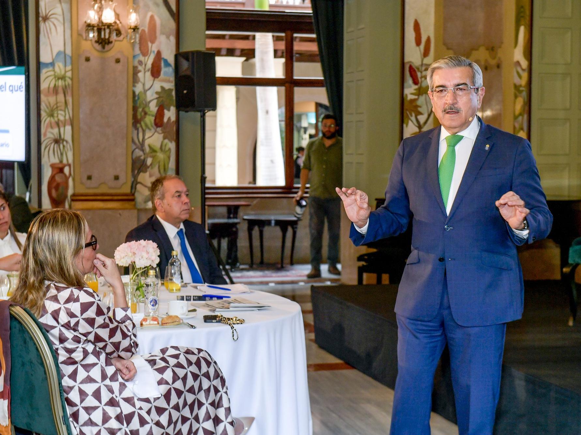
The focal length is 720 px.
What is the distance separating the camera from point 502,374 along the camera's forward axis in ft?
11.4

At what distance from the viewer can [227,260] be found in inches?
387

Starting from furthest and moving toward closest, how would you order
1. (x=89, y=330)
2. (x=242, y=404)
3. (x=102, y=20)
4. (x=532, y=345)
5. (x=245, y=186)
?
1. (x=245, y=186)
2. (x=102, y=20)
3. (x=532, y=345)
4. (x=242, y=404)
5. (x=89, y=330)

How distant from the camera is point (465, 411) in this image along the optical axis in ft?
8.25

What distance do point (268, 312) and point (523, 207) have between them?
1.20 meters

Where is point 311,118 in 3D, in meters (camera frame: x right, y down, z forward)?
(0.31, -1.48, 10.78)

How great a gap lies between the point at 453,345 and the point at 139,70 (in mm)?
5692

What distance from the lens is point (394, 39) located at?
25.7 feet

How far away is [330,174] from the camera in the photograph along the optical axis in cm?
889

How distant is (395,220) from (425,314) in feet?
1.24

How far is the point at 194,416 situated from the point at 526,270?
5288mm

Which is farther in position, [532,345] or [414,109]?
[414,109]

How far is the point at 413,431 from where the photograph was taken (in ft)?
8.55

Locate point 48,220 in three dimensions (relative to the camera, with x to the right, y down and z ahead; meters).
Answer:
(-0.77, 0.01, 2.32)

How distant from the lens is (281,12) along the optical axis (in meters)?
10.3

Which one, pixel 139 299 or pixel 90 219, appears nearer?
pixel 139 299

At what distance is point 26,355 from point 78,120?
17.5ft

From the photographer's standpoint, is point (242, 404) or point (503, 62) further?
point (503, 62)

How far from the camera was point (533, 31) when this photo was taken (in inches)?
272

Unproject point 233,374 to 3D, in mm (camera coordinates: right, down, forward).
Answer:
(-220, 608, 2802)

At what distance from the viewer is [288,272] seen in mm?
9454

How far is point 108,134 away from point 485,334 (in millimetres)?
5485

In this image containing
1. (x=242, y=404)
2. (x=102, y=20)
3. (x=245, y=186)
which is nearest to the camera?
(x=242, y=404)
